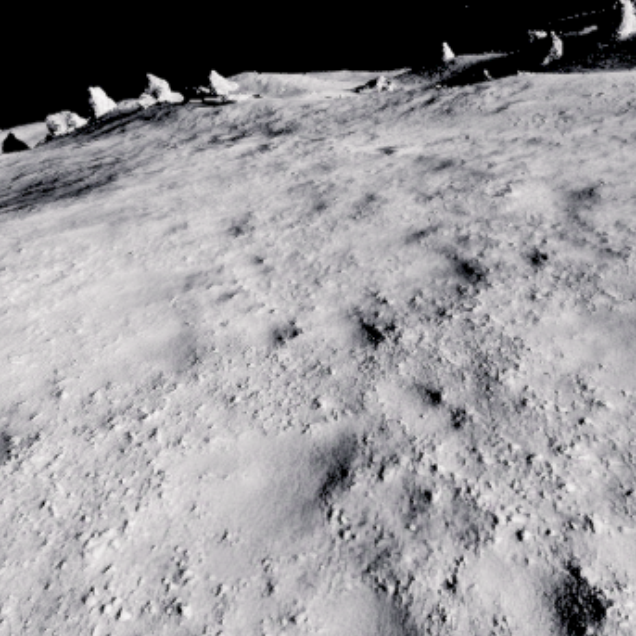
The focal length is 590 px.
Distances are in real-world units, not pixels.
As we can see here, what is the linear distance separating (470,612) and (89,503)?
3.01m

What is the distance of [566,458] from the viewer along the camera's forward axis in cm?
515

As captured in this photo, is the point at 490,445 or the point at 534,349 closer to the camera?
the point at 490,445

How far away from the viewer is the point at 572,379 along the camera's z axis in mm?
6109

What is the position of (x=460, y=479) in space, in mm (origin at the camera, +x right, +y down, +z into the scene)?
(1145, 1306, 4984)

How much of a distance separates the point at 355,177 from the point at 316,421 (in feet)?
31.6

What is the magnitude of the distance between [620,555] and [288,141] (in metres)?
20.0

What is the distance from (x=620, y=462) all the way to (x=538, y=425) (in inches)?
27.2

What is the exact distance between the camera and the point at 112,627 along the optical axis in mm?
3965

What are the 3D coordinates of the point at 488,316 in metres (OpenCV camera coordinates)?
(2.03, -0.04, 7.32)

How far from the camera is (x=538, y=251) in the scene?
9.14 meters

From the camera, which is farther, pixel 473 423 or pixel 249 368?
pixel 249 368

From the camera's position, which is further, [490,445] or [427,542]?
[490,445]

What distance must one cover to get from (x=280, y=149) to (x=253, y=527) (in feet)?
55.7

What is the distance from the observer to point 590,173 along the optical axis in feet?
42.3

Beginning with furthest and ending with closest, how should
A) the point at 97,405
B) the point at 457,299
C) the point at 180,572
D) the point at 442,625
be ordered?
the point at 457,299 > the point at 97,405 > the point at 180,572 > the point at 442,625

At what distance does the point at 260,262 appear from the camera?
29.9 feet

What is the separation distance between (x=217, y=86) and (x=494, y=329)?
76020 millimetres

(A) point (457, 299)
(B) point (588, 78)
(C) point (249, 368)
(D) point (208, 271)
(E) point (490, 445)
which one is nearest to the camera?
(E) point (490, 445)

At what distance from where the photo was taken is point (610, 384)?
5997 millimetres

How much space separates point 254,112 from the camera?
31806 millimetres

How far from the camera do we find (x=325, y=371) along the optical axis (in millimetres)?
6455

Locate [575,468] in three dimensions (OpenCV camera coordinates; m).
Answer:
(2.08, 1.21, 5.05)
